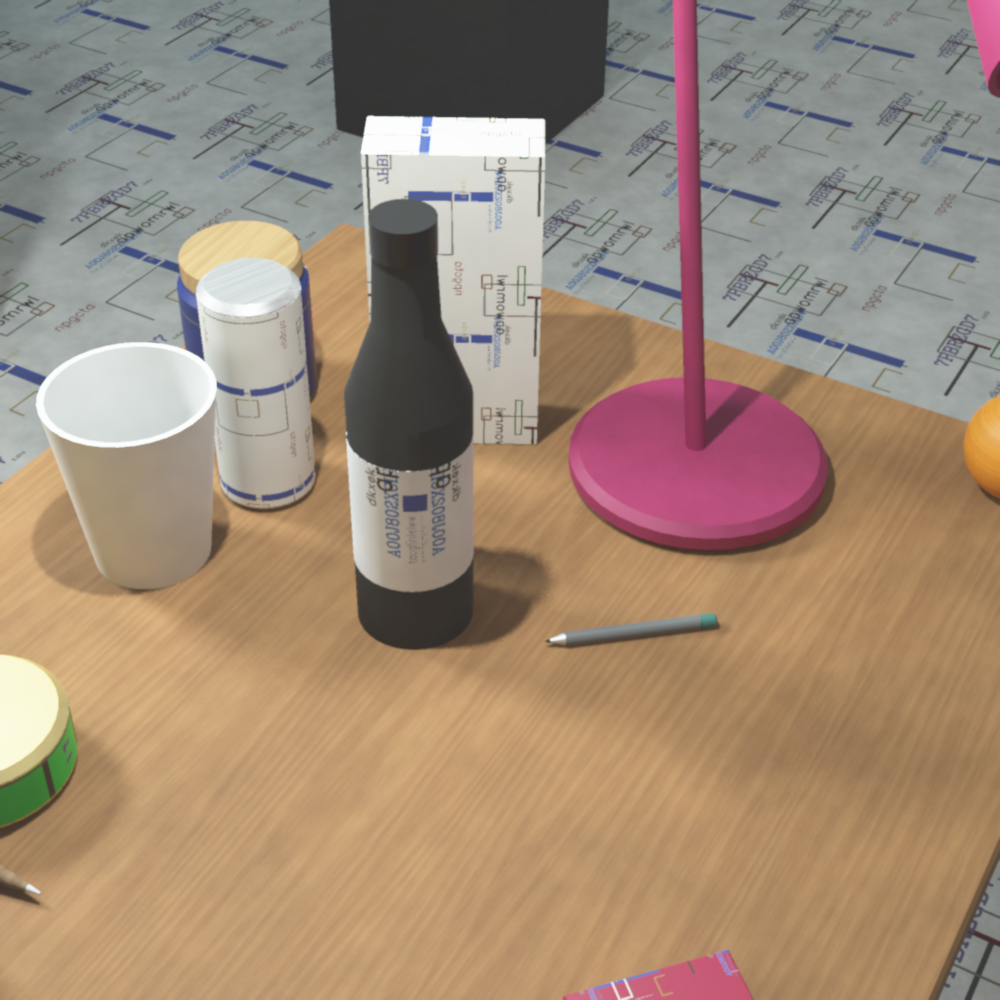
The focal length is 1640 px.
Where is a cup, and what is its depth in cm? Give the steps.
Location: (141, 481)
Edge pixels: (126, 344), (126, 586)
Size in pixels = 586 - 344 = 242 px
Physical size ≈ 12.6 cm
Depth = focal length * physical size / size in pixels = 1640 * 12.6 / 242 = 85.4 cm
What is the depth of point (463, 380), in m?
0.750
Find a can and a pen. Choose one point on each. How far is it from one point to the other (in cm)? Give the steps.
Can: at (258, 381), depth ≈ 84.9 cm
Pen: at (635, 630), depth ≈ 83.0 cm
Offset across the image ≈ 23.2 cm
Depth offset = 84.9 - 83.0 = 1.9 cm
Distance = sqrt(offset across the image^2 + depth offset^2) = sqrt(23.2^2 + 1.9^2) = 23.3 cm
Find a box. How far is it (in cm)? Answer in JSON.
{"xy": [476, 247], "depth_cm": 87.2}
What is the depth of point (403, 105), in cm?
267.5
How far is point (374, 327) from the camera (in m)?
0.728
